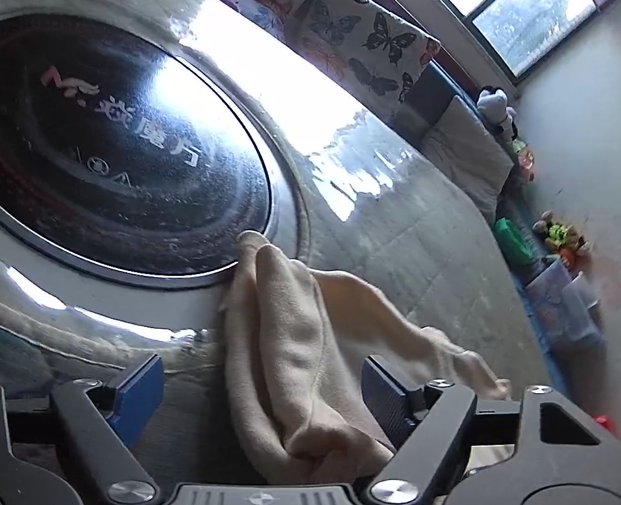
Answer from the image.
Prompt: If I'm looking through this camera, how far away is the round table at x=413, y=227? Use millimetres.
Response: 469 mm

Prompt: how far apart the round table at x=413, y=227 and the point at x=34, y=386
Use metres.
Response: 0.404 m

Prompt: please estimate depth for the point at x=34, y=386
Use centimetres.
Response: 12.4 cm

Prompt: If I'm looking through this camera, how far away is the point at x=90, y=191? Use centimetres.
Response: 19.5 cm

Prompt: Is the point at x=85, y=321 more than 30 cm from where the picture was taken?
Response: Nope

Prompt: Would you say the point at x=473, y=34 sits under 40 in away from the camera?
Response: Nope

